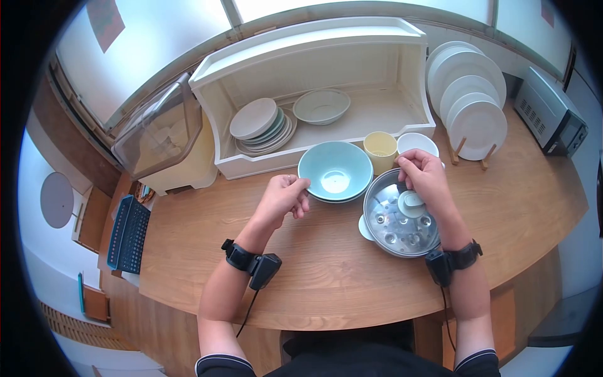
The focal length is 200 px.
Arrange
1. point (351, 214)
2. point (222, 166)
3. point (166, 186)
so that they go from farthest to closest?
1. point (166, 186)
2. point (222, 166)
3. point (351, 214)

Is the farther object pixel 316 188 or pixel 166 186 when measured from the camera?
pixel 166 186

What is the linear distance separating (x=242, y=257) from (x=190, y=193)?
374 millimetres

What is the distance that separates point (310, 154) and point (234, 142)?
0.286 meters

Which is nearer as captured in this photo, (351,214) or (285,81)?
(351,214)

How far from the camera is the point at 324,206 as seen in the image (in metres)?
0.426

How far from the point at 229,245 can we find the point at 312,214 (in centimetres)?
19.2

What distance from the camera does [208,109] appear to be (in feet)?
1.366

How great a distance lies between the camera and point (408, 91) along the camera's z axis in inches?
18.98

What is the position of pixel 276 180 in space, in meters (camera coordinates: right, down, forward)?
(-0.070, -0.023, 0.339)

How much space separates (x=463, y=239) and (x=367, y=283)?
0.625ft

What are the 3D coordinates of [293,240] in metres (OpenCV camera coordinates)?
(-0.048, 0.099, 0.398)

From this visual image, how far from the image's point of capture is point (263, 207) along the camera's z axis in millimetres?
302

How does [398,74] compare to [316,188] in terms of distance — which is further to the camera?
[398,74]

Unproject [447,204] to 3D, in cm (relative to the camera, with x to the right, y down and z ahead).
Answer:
(19.8, 1.7, 24.6)

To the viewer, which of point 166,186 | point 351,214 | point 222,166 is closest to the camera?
point 351,214

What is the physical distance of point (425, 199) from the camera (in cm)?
27.2

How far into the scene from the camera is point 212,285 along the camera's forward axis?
10.27 inches

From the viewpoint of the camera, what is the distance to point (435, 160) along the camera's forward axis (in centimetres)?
27.3

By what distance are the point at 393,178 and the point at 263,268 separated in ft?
0.955

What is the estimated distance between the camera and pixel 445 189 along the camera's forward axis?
251mm

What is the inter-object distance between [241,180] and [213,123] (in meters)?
0.175

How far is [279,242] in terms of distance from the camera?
0.405 m
